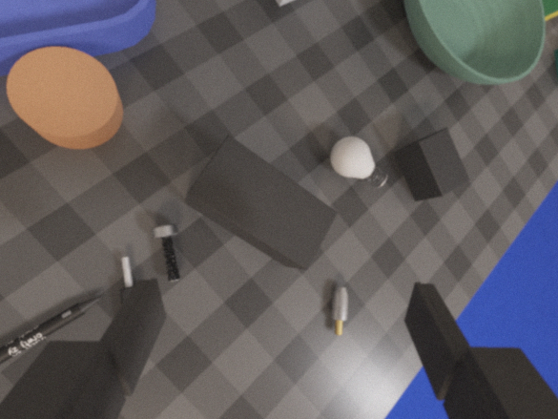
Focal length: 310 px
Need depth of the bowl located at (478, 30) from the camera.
12.0 in

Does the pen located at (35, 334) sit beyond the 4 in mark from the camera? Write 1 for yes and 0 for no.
1

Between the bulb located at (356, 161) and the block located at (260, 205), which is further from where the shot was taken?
The bulb

